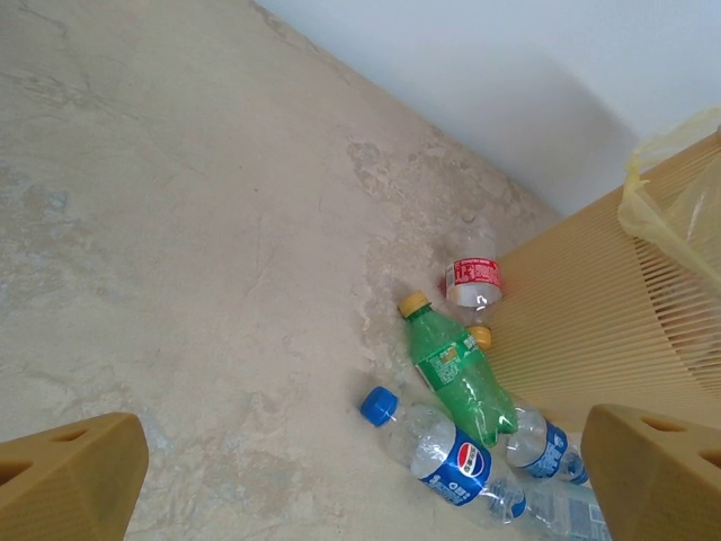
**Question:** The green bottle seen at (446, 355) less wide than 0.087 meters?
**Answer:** Yes

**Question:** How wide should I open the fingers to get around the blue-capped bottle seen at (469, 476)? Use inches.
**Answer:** Approximately 2.1 inches

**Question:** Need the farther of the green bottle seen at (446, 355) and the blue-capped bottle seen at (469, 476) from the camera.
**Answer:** The green bottle

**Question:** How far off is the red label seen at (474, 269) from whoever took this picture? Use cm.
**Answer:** Approximately 48.3 centimeters

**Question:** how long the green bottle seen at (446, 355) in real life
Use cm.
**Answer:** Approximately 15.3 centimeters

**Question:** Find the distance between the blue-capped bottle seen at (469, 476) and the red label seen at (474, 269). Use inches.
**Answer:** Approximately 8.4 inches

